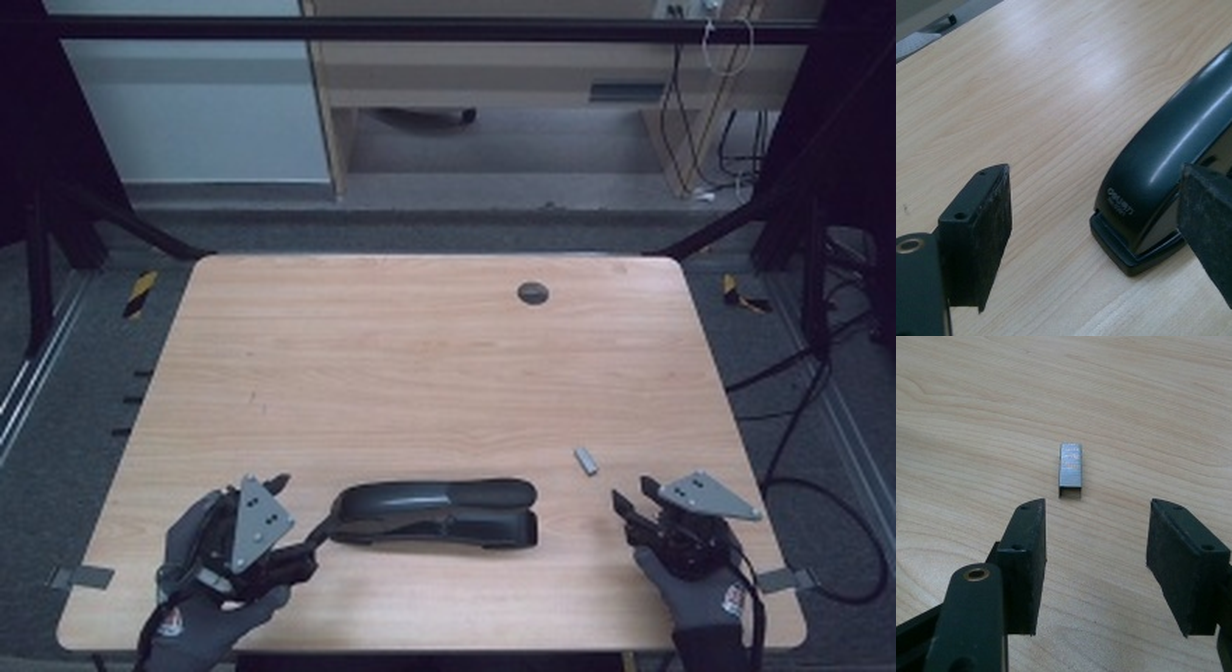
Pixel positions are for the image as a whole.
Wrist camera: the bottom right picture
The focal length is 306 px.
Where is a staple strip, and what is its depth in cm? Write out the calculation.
Pixel: (1070, 468)
Edges: (1059, 469), (1081, 469)
Apparent size = 1081 - 1059 = 22 px
Real size ≈ 1.3 cm
Depth = focal length * real size / apparent size = 306 * 1.3 / 22 = 18.1 cm
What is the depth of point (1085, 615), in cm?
12.8
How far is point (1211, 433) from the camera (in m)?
0.210
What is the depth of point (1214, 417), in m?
0.221
